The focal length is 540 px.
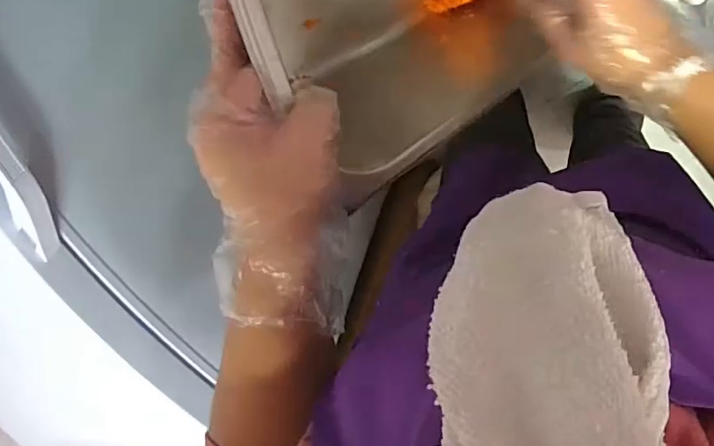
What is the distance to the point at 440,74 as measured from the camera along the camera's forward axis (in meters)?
0.490

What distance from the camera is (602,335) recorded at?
14.9 centimetres

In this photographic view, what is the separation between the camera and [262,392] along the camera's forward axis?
0.940 ft

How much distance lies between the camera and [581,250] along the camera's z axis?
173 millimetres

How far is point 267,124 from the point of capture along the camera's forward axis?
0.249 m
